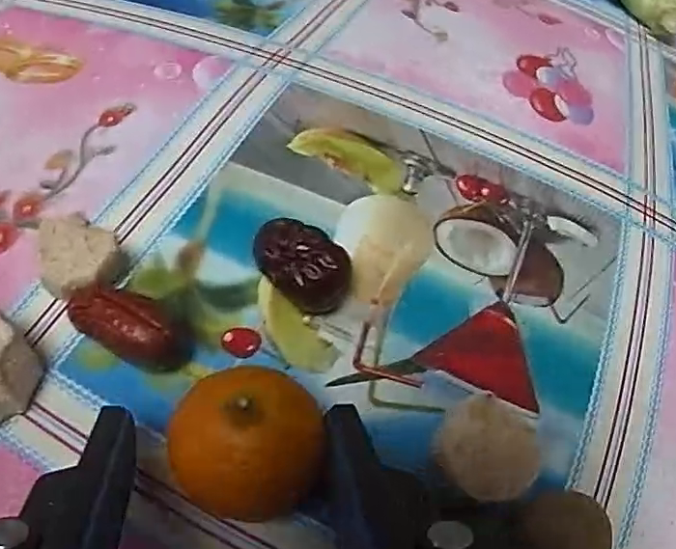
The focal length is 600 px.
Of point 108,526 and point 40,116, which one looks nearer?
point 108,526

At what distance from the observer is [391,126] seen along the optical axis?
19.6cm

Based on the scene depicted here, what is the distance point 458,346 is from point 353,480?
0.06m

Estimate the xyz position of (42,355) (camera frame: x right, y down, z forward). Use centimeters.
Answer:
(-7.2, 2.0, 13.3)

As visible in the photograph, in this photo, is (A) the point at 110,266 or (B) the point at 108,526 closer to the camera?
(B) the point at 108,526

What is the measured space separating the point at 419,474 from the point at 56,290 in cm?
9.9

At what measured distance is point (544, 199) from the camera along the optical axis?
0.611 feet

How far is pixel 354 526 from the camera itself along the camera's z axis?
0.295 ft

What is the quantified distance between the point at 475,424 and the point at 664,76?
231 mm

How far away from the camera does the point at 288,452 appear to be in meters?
0.10

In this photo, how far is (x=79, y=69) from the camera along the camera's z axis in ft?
0.65

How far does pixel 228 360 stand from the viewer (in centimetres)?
14.0

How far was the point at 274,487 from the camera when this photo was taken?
104 millimetres

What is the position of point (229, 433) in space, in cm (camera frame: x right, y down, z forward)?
(-1.9, 2.9, 10.3)

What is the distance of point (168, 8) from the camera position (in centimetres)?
22.9

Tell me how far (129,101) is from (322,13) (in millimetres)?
97

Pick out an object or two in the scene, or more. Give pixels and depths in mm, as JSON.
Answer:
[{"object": "wrinkled red date", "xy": [130, 325], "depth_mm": 128}, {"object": "darker date", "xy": [301, 264], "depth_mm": 142}, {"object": "tangerine", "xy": [246, 455], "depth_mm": 102}]

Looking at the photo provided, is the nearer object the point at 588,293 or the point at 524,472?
the point at 524,472
